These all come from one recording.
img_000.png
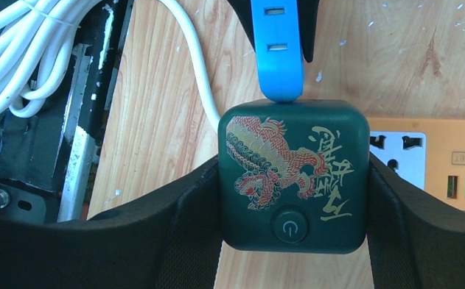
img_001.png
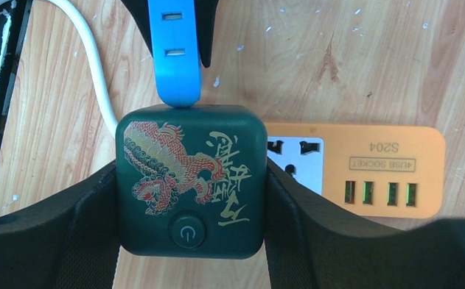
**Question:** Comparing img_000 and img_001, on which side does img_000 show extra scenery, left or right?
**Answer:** left

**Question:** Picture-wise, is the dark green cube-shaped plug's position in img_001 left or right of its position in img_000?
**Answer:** left

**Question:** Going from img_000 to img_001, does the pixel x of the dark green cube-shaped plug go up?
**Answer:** no

